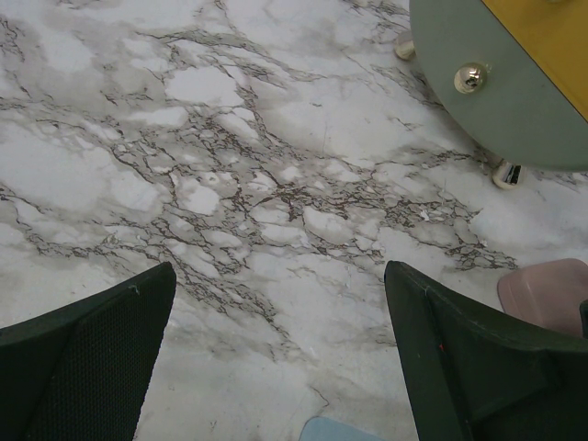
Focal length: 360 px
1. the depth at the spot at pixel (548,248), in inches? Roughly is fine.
It's about 12 inches away.
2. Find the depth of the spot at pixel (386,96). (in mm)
Roughly 325 millimetres.
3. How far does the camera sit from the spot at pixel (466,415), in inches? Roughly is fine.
I'd say 3 inches.
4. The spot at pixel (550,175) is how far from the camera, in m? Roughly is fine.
About 0.34 metres from the camera.
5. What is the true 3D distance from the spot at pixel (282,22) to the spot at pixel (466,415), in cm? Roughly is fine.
They're about 34 centimetres apart.
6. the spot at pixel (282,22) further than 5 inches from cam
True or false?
True.
